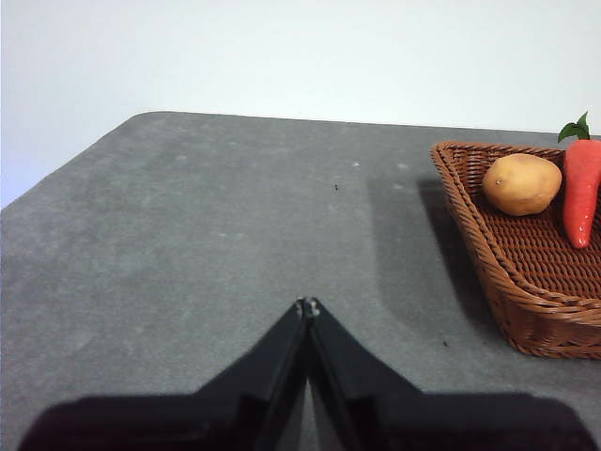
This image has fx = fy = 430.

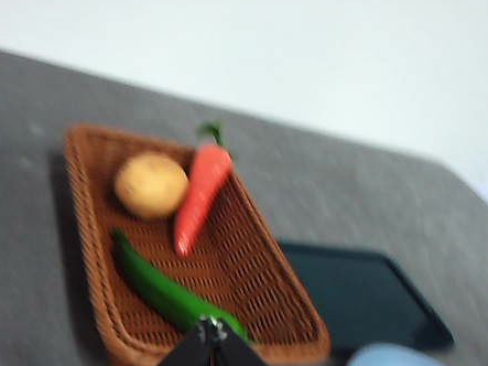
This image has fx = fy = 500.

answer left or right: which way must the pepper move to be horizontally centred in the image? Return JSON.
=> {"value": "right"}
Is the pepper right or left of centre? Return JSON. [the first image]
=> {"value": "right"}
